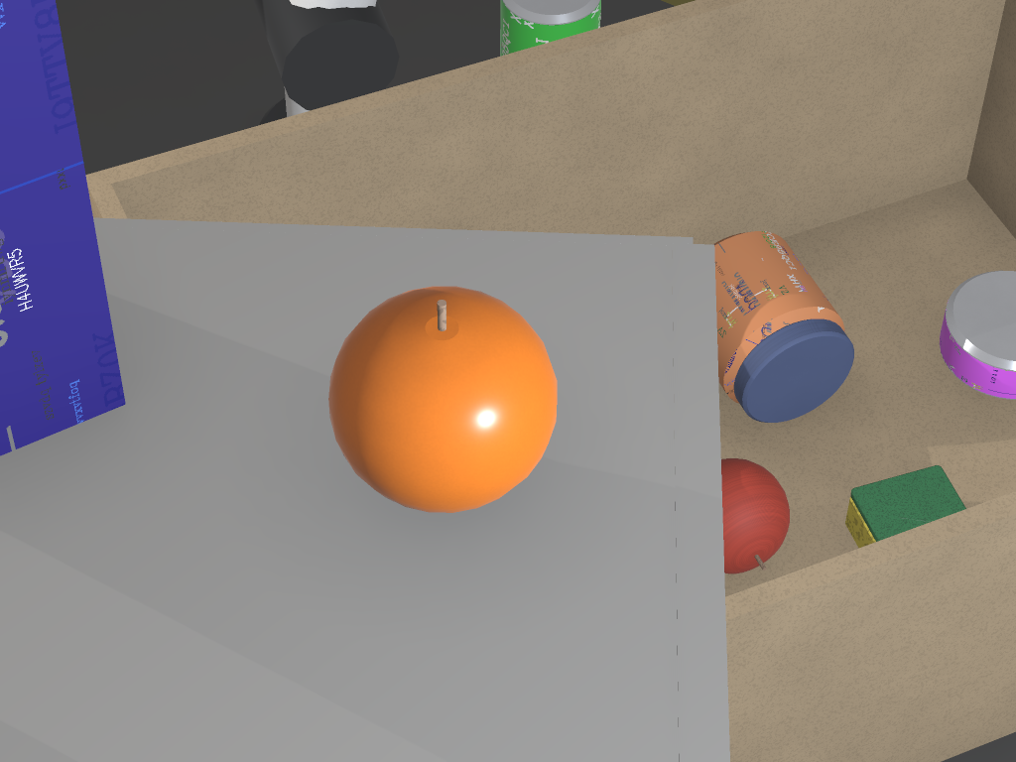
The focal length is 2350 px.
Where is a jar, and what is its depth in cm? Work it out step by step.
Location: (775, 330)
Edge pixels: (780, 237), (788, 419)
Size in the image = √((788 - 780)² + (419 - 237)²) = 182 px
Actual size ≈ 11.2 cm
Depth = focal length · actual size / size in the image = 2350 · 11.2 / 182 = 144.6 cm
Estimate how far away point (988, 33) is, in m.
1.49
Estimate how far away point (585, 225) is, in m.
1.46
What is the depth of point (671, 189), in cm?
146.7
